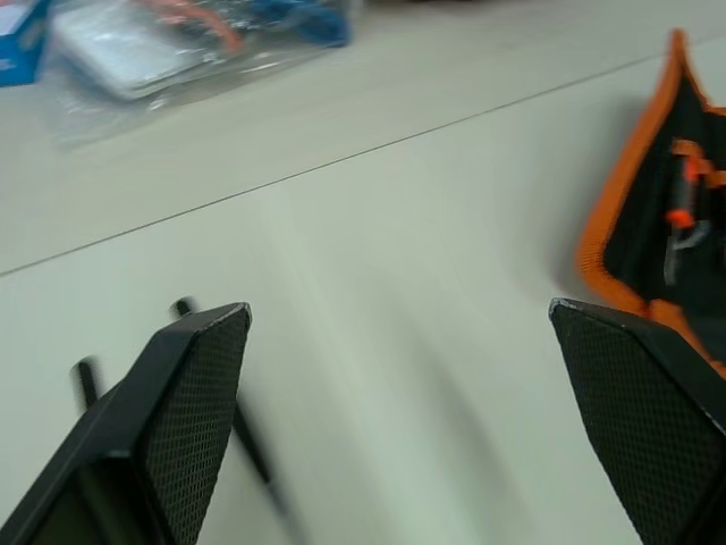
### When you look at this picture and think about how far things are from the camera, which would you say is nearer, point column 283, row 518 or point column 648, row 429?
point column 648, row 429

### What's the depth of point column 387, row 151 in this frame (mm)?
261 mm

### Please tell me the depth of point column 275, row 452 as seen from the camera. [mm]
164 mm

